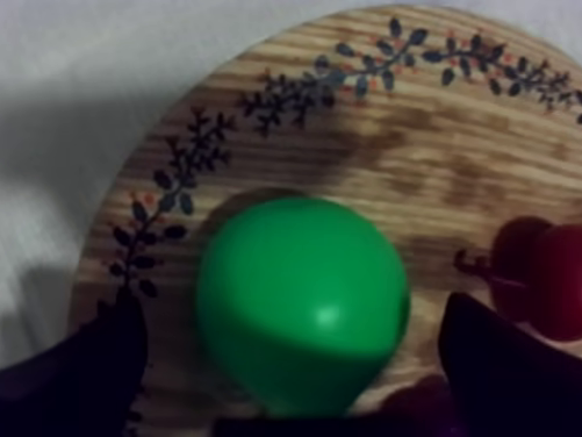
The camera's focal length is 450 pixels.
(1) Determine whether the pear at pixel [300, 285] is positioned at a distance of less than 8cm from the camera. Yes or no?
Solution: no
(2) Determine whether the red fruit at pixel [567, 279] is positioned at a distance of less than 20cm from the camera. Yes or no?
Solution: yes
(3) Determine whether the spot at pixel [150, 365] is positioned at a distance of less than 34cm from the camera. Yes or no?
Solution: yes
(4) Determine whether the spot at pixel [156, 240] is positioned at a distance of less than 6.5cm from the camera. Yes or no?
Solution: no
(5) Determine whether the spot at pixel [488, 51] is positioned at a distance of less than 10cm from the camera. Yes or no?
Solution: no
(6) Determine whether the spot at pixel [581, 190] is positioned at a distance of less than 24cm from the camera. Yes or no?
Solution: yes
